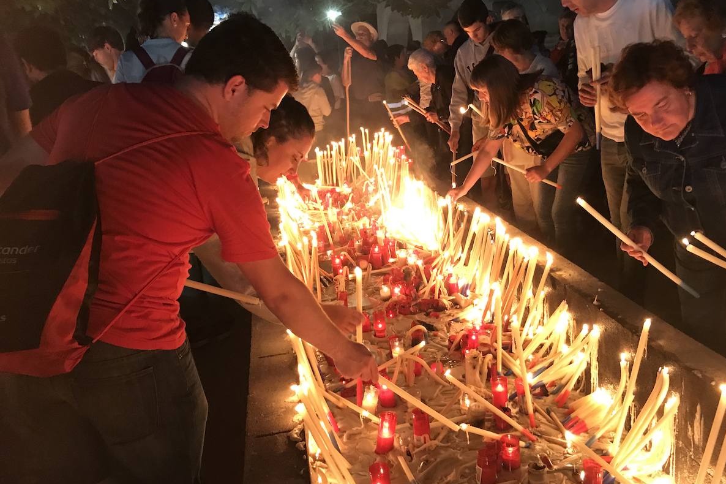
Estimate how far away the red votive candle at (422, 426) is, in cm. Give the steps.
Edge pixels: (419, 409), (421, 444)
Physical size ≈ 14.1 cm
Apparent size = √((421 - 419)² + (444 - 409)²) = 35 px
Focal length ≈ 660 px
Depth = focal length · physical size / apparent size = 660 · 14.1 / 35 = 265.9 cm
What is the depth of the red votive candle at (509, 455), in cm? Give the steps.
Edge pixels: (509, 435), (511, 471)
Physical size ≈ 13.7 cm
Apparent size = √((511 - 509)² + (471 - 435)²) = 36 px
Depth = focal length · physical size / apparent size = 660 · 13.7 / 36 = 251.2 cm
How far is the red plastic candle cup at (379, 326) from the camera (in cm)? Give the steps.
Edge pixels: (379, 310), (380, 338)
Physical size ≈ 15.3 cm
Apparent size = √((380 - 379)² + (338 - 310)²) = 28 px
Depth = focal length · physical size / apparent size = 660 · 15.3 / 28 = 360.6 cm
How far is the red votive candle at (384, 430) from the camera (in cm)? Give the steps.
Edge pixels: (389, 411), (383, 454)
Physical size ≈ 17.6 cm
Apparent size = √((389 - 383)² + (454 - 411)²) = 43 px
Depth = focal length · physical size / apparent size = 660 · 17.6 / 43 = 270.1 cm
